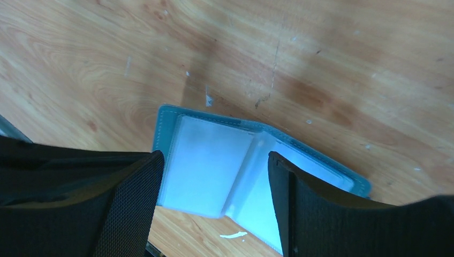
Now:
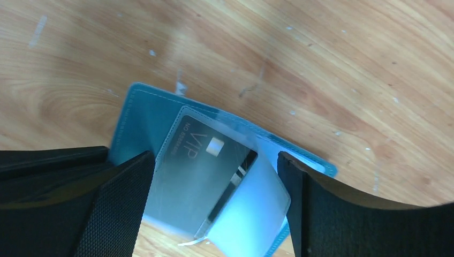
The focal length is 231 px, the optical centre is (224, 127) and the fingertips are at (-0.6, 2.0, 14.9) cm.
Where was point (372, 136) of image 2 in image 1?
[421, 154]
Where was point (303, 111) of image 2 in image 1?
[321, 120]
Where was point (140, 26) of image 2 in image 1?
[179, 55]
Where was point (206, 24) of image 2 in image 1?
[222, 46]
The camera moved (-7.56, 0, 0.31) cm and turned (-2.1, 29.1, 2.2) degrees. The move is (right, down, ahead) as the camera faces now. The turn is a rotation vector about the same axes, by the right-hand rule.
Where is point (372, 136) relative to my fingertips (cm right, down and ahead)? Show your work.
In image 1: (421, 154)
Lens distortion: small
With the camera's turn undone = (421, 154) rotated by (2.1, -29.1, -2.2) degrees = (271, 136)
Shift in x = 271 - 372 = -101 px
Pixels from centre = 271 - 224 = 47 px
Depth = (focal length * move right - pixels from centre * move ahead) / shift = (231 * (-7.56) - 47 * 0.31) / (-101) = (-1746.36 - 14.57) / (-101) = -1760.93 / (-101) = 17.4 cm
Right of the camera = (x - centre x) * depth / focal length = (372 - 224) * 17.4 / 231 = 11.1 cm
Down from the camera = (y - centre y) * depth / focal length = (136 - 127) * 17.4 / 231 = 0.7 cm
From the fingertips = (right, down, depth) - fingertips = (11.1, 0.7, 17.4) - (-0.6, 2.0, 14.9) = (11.7, -1.3, 2.5) cm
Is that point where the fingertips would close? no
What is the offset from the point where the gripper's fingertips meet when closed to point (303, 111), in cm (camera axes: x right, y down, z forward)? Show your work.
In image 1: (321, 120)
Lens distortion: small
With the camera's turn undone = (321, 120) rotated by (2.1, -29.1, -2.2) degrees = (198, 111)
Shift in x = 198 - 303 = -105 px
Pixels from centre = 198 - 224 = -26 px
Depth = (focal length * move right - pixels from centre * move ahead) / shift = (231 * (-7.56) - (-26) * 0.31) / (-105) = (-1746.36 - (-8.06)) / (-105) = -1738.3 / (-105) = 16.6 cm
Right of the camera = (x - centre x) * depth / focal length = (303 - 224) * 16.6 / 231 = 5.7 cm
Down from the camera = (y - centre y) * depth / focal length = (111 - 127) * 16.6 / 231 = -1.1 cm
From the fingertips = (right, down, depth) - fingertips = (5.7, -1.1, 16.6) - (-0.6, 2.0, 14.9) = (6.3, -3.1, 1.7) cm
Is that point where the fingertips would close? no
